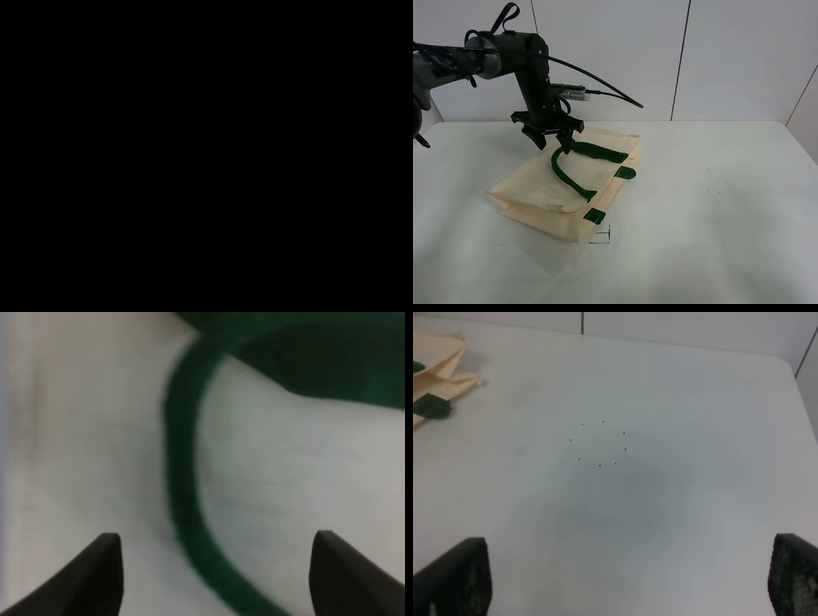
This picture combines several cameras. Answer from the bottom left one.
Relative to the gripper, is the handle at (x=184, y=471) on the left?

Yes.

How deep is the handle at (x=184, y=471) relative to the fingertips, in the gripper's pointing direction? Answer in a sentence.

The remaining forward travel before the fingers are even with the handle at (x=184, y=471) is 10.8 cm.

